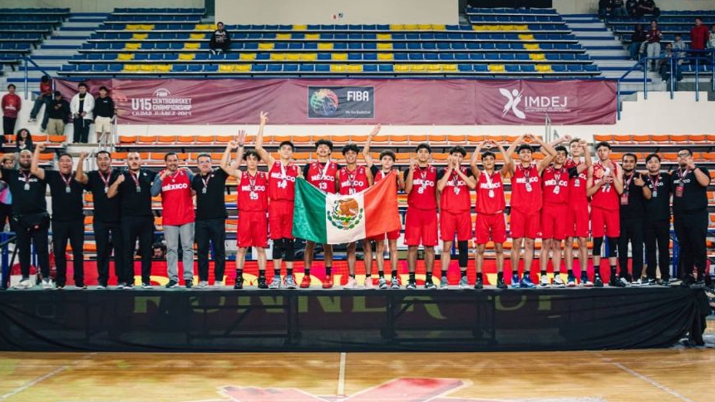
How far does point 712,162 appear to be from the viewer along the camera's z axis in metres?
18.3

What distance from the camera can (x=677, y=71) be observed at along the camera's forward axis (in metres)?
20.5

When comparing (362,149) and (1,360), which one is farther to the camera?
(362,149)

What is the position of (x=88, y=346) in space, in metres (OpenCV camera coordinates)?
(-3.50, 1.90, 10.33)

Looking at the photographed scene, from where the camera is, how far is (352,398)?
25.3 ft

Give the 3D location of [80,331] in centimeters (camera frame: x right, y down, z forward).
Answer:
(-360, 170, 1032)

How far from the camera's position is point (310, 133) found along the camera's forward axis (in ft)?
63.0

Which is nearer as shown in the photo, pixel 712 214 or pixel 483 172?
pixel 483 172

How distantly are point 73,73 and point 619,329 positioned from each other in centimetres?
1581

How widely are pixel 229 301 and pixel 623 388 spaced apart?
15.8 ft

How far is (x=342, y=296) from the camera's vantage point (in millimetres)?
10216

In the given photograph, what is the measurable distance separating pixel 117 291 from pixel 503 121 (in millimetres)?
11616

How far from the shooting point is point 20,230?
1020 cm

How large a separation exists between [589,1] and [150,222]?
21.5m

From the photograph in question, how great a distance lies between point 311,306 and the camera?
33.9 ft

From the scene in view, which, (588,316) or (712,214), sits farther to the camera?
(712,214)

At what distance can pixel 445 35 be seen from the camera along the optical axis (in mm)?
24501

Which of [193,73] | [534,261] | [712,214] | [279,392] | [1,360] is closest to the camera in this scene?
[279,392]

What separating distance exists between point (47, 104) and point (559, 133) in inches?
469

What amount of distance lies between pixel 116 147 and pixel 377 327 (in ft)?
33.3

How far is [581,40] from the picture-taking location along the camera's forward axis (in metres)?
25.1

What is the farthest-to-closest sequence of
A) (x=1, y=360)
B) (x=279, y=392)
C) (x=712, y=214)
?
(x=712, y=214), (x=1, y=360), (x=279, y=392)

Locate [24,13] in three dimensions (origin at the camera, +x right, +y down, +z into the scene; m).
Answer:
(-11.04, -6.22, 26.40)
